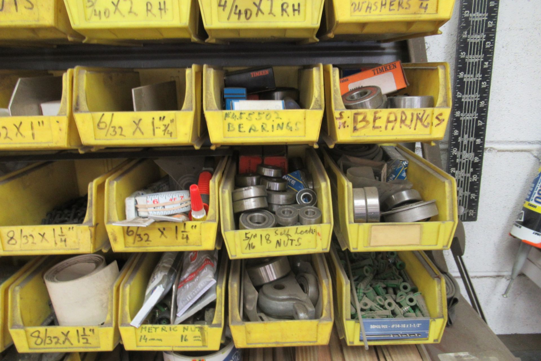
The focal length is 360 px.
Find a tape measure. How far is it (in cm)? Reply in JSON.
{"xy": [163, 203], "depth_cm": 31.8}
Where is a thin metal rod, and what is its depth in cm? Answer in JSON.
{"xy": [357, 302], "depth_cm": 34.8}
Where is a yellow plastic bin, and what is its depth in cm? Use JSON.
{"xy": [396, 231], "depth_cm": 31.0}
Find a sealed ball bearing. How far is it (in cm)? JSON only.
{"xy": [364, 98], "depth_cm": 30.6}
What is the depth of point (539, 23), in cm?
46.5
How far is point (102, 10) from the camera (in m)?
0.280
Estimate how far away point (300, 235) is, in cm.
31.0
